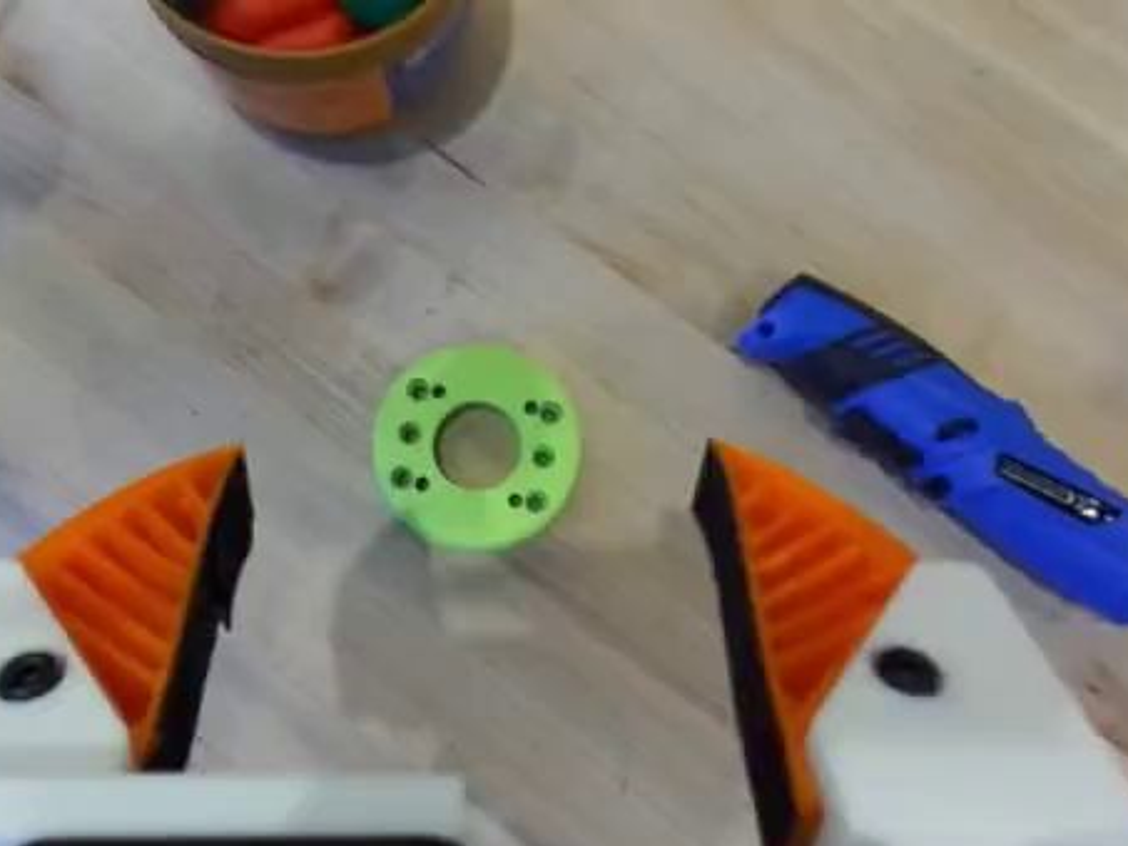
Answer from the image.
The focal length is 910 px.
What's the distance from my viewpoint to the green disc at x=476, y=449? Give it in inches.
16.0 in

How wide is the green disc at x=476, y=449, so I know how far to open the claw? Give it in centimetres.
8.7 cm

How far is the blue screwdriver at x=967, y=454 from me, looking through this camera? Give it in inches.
14.4 in

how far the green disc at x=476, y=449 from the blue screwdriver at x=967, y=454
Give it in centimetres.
20.0 cm

